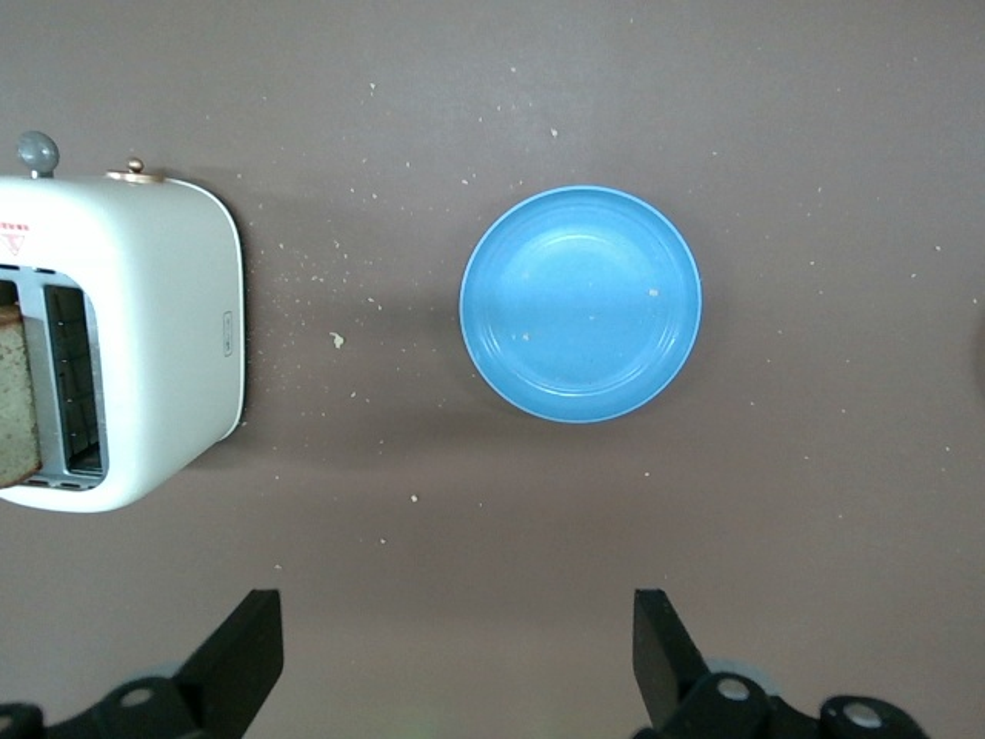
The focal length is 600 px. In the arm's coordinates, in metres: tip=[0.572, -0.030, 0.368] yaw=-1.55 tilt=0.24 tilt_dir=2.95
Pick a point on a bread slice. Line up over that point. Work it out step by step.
Bread slice: pixel (14, 391)
Where the gripper would land: (506, 312)
Error right in the image ~ -0.307 m
Error up in the image ~ -0.013 m
Image right, in the arm's axes = (cos(yaw), sin(yaw)) = (cos(-1.55), sin(-1.55)) = (0.021, -1.000)
Image up, in the arm's axes = (-sin(yaw), cos(yaw)) = (1.000, 0.021)
Move = error right * image right + error up * image up = -0.307 * (0.021, -1.000) + (-0.013) * (1.000, 0.021) = (-0.019, 0.307) m
New position = tip + move = (0.572, -0.030) + (-0.019, 0.307) = (0.553, 0.277) m
Distance to move = sqrt((-0.019)**2 + 0.307**2) = 0.308 m
Already lined up (within 0.02 m)? 0.308 >= 0.02, so no
